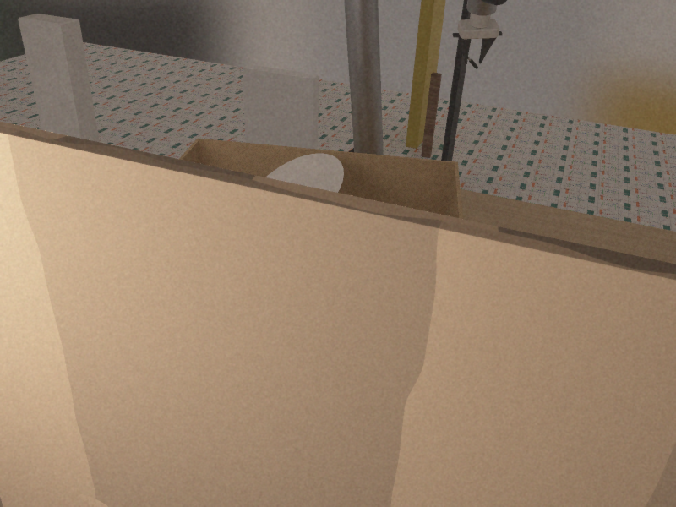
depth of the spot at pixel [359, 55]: 1.38 meters
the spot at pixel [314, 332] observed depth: 0.49 meters
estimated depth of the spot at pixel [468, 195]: 1.75 meters
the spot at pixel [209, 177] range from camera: 0.46 meters
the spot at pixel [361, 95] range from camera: 1.43 meters
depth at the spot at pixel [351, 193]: 1.45 meters
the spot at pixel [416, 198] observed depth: 1.44 meters
